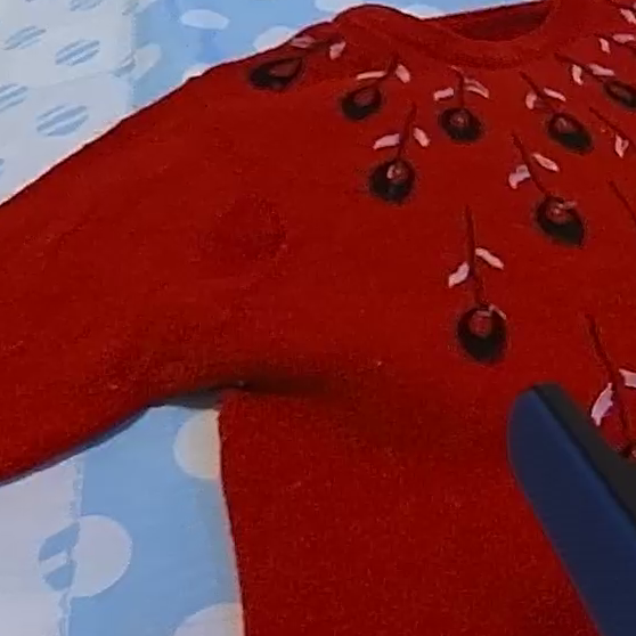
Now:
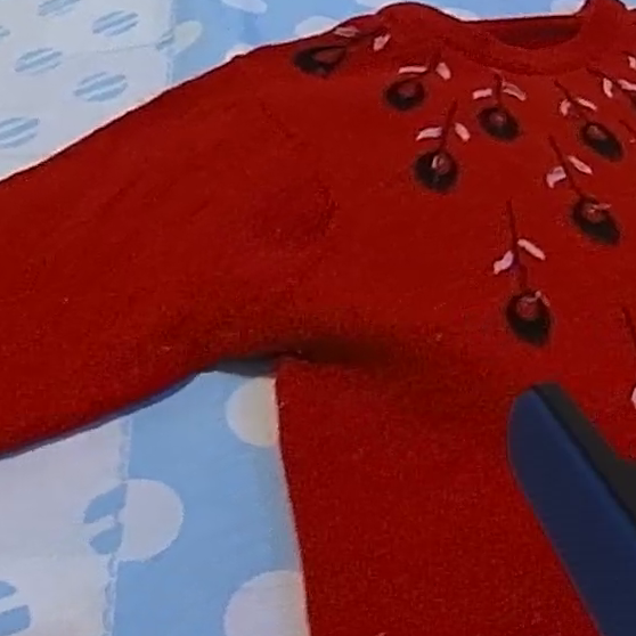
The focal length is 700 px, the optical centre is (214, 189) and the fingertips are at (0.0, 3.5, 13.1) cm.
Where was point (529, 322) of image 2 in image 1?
[483, 338]
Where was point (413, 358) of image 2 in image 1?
[358, 385]
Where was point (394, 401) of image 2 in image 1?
[339, 430]
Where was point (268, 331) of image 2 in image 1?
[213, 363]
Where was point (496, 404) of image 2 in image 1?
[445, 427]
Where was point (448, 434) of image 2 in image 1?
[393, 462]
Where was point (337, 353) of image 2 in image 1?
[281, 384]
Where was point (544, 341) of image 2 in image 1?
[498, 358]
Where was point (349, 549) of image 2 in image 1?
[288, 583]
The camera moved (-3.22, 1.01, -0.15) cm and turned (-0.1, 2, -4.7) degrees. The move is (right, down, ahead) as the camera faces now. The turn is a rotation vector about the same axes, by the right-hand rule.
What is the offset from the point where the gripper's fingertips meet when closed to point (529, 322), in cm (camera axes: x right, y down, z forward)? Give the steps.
Same point in image 1: (483, 338)
Lens distortion: too large to triangulate
Depth ≈ 22.6 cm
Right of the camera ≈ 11.1 cm
Down from the camera ≈ 4.7 cm
From the fingertips = (right, down, depth) − fingertips = (11.1, 4.7, 22.6) − (0.0, 3.5, 13.1) = (11.1, 1.2, 9.5) cm
Between the fingers? no
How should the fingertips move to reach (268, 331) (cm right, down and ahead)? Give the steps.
Same point in image 1: (213, 363)
Lens distortion: small
Corrected for the turn = (213, 363) rotated by (0.1, -2, 4.7) degrees = (174, 360)
Shift in x = 174 − 268 = -94 px
Pixels from centre = 174 − 214 = -40 px
Depth = (focal length × move right − pixels from centre × move ahead) / shift = (700 × (-3.22) − (-40) × (-0.15)) / (-94) = (-2254 − 6) / (-94) = -2260 / (-94) = 24.0 cm
Right of the camera = (x − centre x) × depth / focal length = (268 − 214) × 24.0 / 700 = 1.9 cm
Down from the camera = (y − centre y) × depth / focal length = (331 − 189) × 24.0 / 700 = 4.9 cm
From the fingertips = (right, down, depth) − fingertips = (1.9, 4.9, 24.0) − (0.0, 3.5, 13.1) = (1.9, 1.4, 10.9) cm
Between the fingers? no
